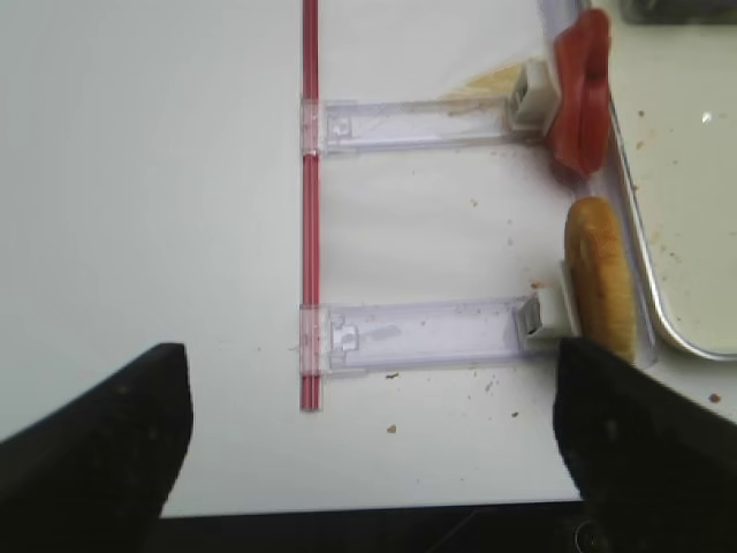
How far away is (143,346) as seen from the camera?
1.042 ft

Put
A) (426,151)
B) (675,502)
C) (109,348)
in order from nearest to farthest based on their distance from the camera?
(675,502), (109,348), (426,151)

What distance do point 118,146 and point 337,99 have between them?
14.5cm

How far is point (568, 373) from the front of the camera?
11.3 cm

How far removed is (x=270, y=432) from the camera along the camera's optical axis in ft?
0.983

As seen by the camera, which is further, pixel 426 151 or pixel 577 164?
pixel 426 151

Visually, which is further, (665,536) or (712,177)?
(712,177)

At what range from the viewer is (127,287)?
0.330 m

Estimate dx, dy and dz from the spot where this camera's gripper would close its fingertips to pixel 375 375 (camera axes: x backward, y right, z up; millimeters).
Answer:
(-188, 2, -40)

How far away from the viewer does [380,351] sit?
1.028 feet

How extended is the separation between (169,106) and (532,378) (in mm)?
283

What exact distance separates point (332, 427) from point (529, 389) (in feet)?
0.352

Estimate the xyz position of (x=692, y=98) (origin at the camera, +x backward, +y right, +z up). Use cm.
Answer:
(-36.5, 20.7, 9.7)

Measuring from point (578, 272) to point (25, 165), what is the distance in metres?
0.336

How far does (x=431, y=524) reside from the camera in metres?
0.286

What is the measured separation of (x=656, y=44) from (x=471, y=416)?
0.908ft

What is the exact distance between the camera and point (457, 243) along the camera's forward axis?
335 millimetres

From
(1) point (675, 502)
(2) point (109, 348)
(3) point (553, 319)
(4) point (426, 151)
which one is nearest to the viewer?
(1) point (675, 502)

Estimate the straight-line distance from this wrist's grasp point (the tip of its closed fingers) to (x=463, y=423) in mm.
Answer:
195

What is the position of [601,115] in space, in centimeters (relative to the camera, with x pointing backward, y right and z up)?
(-30.3, 12.4, 7.2)

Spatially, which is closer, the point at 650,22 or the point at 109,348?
the point at 109,348

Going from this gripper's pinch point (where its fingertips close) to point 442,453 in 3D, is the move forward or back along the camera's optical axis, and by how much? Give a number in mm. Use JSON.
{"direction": "forward", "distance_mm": 173}

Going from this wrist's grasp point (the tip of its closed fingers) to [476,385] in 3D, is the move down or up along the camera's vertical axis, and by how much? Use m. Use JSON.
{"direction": "down", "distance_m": 0.045}

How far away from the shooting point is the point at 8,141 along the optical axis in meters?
0.368

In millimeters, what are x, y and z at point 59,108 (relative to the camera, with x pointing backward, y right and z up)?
(-376, -205, 93)

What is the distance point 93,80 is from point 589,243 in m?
0.331

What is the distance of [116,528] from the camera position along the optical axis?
0.090m
